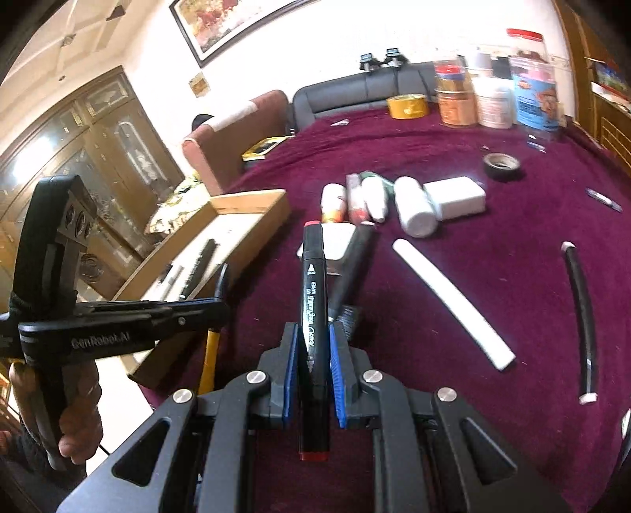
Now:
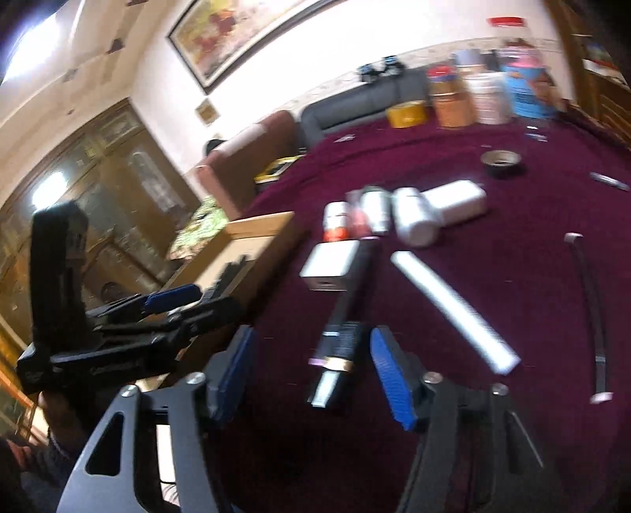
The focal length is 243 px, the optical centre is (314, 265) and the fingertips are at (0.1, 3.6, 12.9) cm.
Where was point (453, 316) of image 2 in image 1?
[451, 308]
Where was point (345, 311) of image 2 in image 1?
[342, 295]
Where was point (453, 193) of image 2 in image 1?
[453, 189]
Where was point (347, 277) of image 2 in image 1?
[342, 261]
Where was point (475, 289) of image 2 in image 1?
[473, 284]
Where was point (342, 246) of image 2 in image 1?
[339, 228]
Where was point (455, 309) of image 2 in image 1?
[454, 302]
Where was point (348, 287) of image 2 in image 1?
[344, 272]
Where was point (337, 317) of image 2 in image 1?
[335, 302]
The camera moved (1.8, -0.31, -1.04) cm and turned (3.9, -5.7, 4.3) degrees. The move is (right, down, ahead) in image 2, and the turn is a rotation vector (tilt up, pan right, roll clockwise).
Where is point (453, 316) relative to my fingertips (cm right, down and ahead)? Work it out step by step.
Match in image 1: (451, 308)
Lens distortion: noticeable, but triangulation still works here
Corrected for the turn = (451, 308) rotated by (-3.9, 5.7, -4.3) degrees = (491, 316)
Shift in x = 491 - 453 = 38 px
Pixels from centre = 491 - 314 = 177 px
Depth = (focal length * move right - pixels from centre * move ahead) / shift = (243 * 1.8 - 177 * (-1.04)) / 38 = (437.4 - (-184.08)) / 38 = 621.48 / 38 = 16.4 cm
Right of the camera ~ 10.9 cm
Down from the camera ~ 3.9 cm
From the fingertips = (right, down, depth) - fingertips = (10.9, 3.9, 16.4) - (0.1, 3.6, 12.9) = (10.8, 0.3, 3.5) cm
Between the fingers? no
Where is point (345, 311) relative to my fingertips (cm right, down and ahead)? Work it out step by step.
Match in image 1: (342, 295)
Lens distortion: small
Corrected for the turn = (342, 295) rotated by (-3.9, 5.7, -4.3) degrees = (370, 309)
Shift in x = 370 - 345 = 25 px
Pixels from centre = 370 - 314 = 56 px
Depth = (focal length * move right - pixels from centre * move ahead) / shift = (243 * 1.8 - 56 * (-1.04)) / 25 = (437.4 - (-58.24)) / 25 = 495.64 / 25 = 19.8 cm
Right of the camera = (x - centre x) * depth / focal length = (345 - 314) * 19.8 / 243 = 2.5 cm
Down from the camera = (y - centre y) * depth / focal length = (311 - 265) * 19.8 / 243 = 3.7 cm
From the fingertips = (right, down, depth) - fingertips = (2.5, 3.7, 19.8) - (0.1, 3.6, 12.9) = (2.4, 0.1, 6.9) cm
Between the fingers? no
